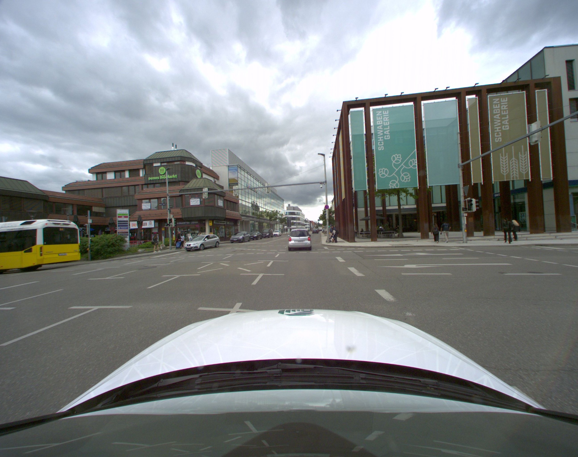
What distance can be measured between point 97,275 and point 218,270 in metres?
5.44

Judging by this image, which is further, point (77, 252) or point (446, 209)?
point (446, 209)

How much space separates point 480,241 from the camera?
1622 centimetres

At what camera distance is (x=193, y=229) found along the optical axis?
36.7 meters

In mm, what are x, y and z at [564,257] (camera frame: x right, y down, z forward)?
(11262, 1252, 8958)

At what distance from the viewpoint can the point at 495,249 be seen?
12.4 metres

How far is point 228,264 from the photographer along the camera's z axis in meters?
9.80

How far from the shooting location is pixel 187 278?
717 cm

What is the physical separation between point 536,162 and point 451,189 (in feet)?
50.5

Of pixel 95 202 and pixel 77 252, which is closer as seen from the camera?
pixel 77 252

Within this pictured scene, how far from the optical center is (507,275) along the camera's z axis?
247 inches

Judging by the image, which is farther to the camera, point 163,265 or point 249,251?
point 249,251

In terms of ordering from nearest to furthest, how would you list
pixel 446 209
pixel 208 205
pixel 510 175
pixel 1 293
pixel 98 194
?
pixel 1 293, pixel 510 175, pixel 208 205, pixel 446 209, pixel 98 194

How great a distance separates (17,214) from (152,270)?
106 ft

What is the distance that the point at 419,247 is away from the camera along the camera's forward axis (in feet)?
47.5

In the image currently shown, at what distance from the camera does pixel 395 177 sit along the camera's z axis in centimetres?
1925

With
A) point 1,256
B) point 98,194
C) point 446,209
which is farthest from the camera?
point 98,194

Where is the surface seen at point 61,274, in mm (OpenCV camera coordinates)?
(-11664, 2358, 10914)

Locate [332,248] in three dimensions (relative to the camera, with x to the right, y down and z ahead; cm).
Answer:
(291, 154, 1611)

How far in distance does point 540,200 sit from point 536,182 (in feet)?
4.70

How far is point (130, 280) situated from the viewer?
742 centimetres

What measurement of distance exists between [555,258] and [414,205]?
28143 mm

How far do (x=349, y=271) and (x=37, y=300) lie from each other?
884 cm
